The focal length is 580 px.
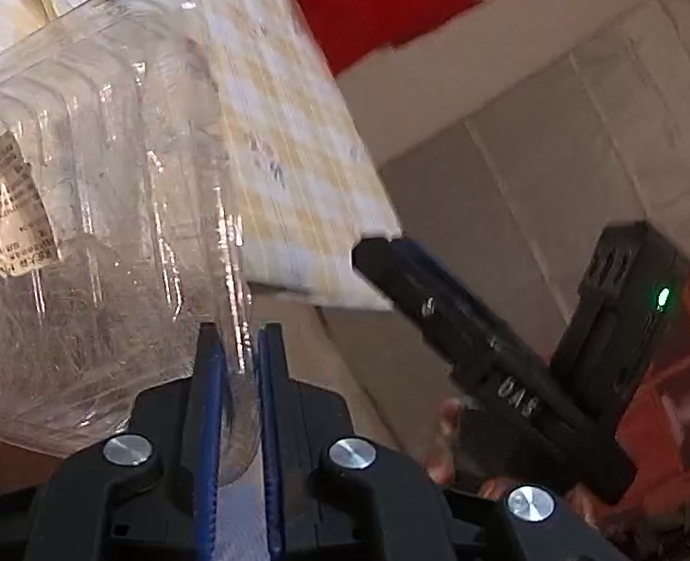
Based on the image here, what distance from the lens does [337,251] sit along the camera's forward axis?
630mm

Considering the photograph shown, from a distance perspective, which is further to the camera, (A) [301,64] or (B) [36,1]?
(A) [301,64]

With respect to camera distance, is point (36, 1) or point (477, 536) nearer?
point (477, 536)

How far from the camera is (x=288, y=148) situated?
631 mm

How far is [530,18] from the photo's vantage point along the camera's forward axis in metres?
1.082

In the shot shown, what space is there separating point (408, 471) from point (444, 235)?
1.292 meters

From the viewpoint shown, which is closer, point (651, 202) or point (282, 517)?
point (282, 517)

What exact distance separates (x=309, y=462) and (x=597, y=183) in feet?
4.160

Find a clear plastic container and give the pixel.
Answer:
[53, 242]

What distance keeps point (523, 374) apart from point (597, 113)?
1140 mm

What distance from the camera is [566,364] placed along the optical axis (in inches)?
9.90

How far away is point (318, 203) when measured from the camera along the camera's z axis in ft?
2.076

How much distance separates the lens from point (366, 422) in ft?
4.939

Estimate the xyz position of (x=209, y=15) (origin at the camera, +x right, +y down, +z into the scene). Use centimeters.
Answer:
(-15.1, -30.5, 61.0)

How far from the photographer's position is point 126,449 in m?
0.080

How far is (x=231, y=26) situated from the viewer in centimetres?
64.9

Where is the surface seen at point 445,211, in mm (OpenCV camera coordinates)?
(236, -155, 1339)
